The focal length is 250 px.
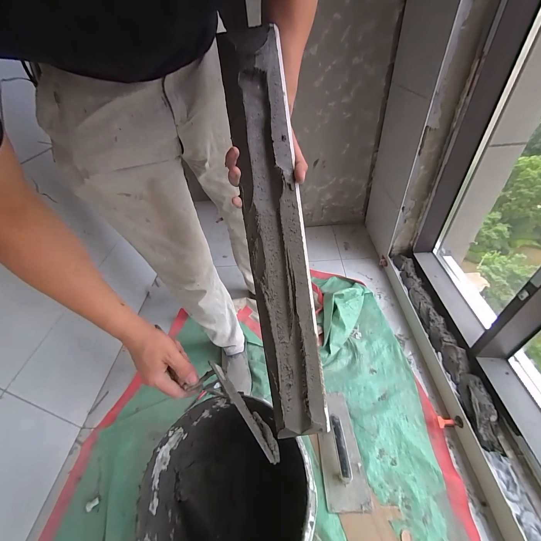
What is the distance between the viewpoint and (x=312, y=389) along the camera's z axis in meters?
0.47

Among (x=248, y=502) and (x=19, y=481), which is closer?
(x=248, y=502)

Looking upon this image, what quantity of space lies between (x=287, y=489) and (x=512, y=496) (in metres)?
0.57

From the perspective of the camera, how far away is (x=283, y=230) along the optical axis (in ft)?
1.44

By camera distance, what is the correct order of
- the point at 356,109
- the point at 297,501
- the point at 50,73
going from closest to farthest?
the point at 50,73 < the point at 297,501 < the point at 356,109

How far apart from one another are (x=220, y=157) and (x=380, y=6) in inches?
38.94

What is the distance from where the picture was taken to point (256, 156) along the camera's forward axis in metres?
0.43

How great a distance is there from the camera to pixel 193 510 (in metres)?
0.55

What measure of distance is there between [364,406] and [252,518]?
0.45m

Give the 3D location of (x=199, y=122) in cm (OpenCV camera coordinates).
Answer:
(-15.8, -32.9, 56.1)

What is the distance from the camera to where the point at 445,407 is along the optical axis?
2.745ft

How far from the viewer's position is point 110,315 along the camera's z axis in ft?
1.36

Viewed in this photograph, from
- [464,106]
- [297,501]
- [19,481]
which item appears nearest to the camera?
[297,501]

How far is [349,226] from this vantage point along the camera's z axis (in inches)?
64.60

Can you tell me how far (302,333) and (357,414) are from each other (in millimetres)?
565

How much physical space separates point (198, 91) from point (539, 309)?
1056mm

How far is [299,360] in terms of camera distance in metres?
0.47

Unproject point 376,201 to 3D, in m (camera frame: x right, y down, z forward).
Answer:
(0.584, -0.378, 1.386)

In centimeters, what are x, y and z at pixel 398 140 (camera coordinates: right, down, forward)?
(53.9, -54.9, 106.7)

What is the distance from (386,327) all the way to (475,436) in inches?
16.73

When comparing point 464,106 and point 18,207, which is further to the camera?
point 464,106

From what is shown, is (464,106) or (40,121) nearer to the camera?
(40,121)

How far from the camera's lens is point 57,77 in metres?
0.42
